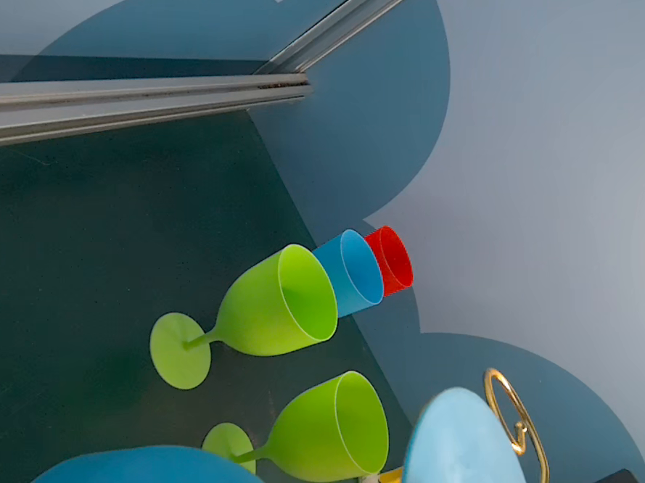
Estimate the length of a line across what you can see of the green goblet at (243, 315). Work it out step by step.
Physical size ≈ 18.0 cm
Edge pixels: (150, 349), (330, 284)
Size in the image = √((330 - 150)² + (349 - 284)²) = 191 px
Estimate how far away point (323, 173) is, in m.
0.82
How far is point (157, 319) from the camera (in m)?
0.47
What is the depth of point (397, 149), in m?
0.77
